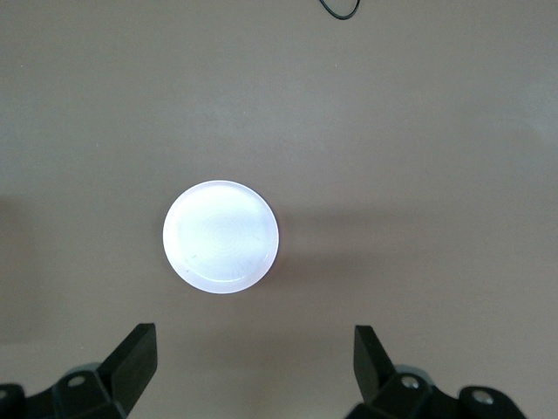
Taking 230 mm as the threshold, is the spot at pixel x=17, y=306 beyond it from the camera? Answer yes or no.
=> yes
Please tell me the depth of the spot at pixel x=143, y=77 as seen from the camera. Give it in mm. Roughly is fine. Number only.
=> 525
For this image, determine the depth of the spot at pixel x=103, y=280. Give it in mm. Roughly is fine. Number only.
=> 567
